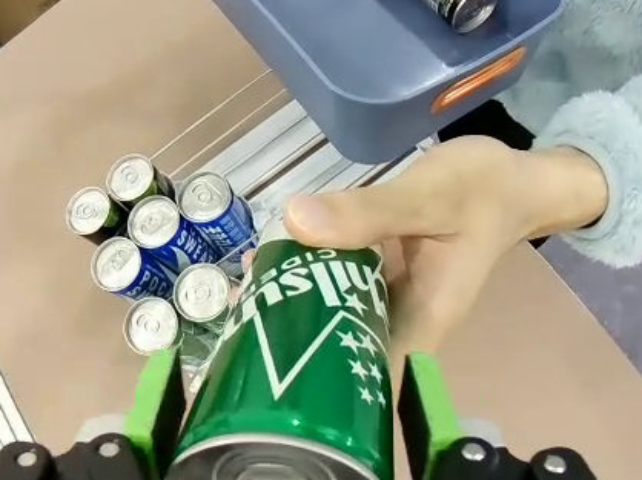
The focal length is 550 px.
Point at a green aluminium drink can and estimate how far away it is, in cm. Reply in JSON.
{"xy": [280, 470], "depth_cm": 9.4}
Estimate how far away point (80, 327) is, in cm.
63.8
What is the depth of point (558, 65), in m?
0.486
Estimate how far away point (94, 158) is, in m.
0.715
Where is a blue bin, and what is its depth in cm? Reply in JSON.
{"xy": [383, 74], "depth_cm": 41.9}
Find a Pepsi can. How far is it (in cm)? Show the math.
Pixel: (123, 270)
Endpoints: (126, 297), (139, 249)
Size in pixels = √((139 − 126)² + (297 − 249)²) = 50 px
Actual size ≈ 4.6 cm
Distance = focal length × actual size / size in pixels = 550 × 4.6 / 50 = 50.6 cm
